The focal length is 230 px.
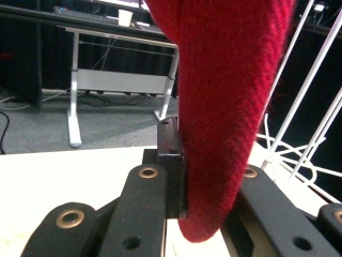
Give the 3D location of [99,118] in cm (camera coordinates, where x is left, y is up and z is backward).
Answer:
(54.9, 7.9, -177.3)

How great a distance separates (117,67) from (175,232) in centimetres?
164.2

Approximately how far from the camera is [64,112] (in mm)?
1742

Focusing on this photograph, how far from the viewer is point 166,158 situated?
8.1 cm

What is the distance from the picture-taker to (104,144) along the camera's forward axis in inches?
58.54

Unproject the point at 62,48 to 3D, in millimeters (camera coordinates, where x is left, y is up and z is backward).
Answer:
(846, 622, -1773)

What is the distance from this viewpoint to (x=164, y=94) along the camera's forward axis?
190.0 cm

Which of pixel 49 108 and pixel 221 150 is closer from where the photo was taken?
pixel 221 150

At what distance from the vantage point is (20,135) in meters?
1.385

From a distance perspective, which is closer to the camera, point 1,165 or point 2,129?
point 1,165

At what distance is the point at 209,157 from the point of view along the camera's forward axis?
69 mm

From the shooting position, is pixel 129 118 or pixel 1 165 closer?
pixel 1 165

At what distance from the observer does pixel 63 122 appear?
1617mm

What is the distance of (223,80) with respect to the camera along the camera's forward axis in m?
0.058

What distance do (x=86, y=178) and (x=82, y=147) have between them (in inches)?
41.11

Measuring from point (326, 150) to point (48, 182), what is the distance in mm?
1375

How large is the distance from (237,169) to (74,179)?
43.0 centimetres
